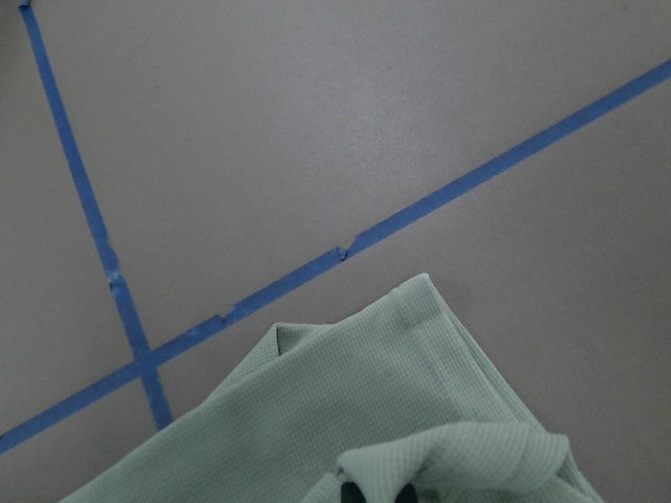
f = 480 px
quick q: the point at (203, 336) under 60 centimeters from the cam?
yes
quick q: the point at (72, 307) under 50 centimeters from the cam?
yes
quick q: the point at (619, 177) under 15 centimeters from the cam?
no
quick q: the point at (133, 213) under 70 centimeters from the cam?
yes
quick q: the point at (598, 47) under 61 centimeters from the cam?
yes
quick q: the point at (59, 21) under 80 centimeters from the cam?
yes
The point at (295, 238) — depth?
about 28.3 centimeters
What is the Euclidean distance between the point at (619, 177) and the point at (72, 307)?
about 32.2 centimeters
